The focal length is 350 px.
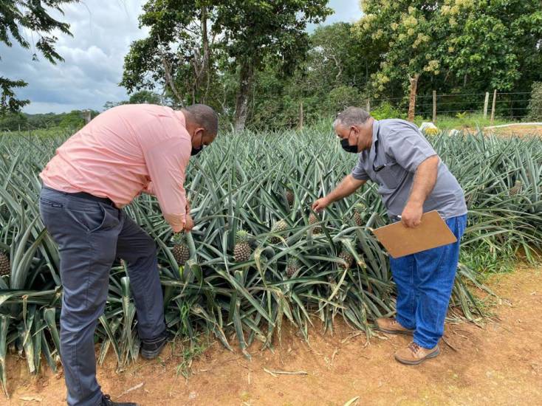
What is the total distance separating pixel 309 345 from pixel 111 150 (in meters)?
1.57

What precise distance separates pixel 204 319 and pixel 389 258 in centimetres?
127

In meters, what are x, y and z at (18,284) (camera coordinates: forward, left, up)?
(1.90, 1.35, -0.44)

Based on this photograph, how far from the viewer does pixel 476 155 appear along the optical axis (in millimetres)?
3850

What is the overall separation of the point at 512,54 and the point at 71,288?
2121 centimetres

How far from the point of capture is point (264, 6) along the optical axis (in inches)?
420

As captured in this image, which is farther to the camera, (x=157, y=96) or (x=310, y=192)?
(x=157, y=96)

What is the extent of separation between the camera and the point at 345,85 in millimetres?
22844

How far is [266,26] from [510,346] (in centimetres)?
1178

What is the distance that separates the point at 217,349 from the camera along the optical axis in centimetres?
210

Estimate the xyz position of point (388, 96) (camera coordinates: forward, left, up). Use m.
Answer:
(22.23, -7.35, 6.70)

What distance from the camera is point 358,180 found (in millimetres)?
2230

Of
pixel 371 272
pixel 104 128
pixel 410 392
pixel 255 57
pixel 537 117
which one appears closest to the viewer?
pixel 104 128

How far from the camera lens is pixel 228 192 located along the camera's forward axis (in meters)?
2.24

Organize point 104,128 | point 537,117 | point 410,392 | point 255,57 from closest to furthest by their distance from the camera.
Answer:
point 104,128
point 410,392
point 255,57
point 537,117

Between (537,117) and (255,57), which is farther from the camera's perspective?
(537,117)

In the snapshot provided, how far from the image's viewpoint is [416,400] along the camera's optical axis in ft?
5.96

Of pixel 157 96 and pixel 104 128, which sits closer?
pixel 104 128

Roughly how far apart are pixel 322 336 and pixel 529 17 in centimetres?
2095

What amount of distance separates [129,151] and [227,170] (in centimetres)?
135

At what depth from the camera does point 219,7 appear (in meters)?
11.1

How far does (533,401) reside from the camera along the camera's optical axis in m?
1.81

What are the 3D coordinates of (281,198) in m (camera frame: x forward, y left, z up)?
(2.89, -0.09, 0.03)
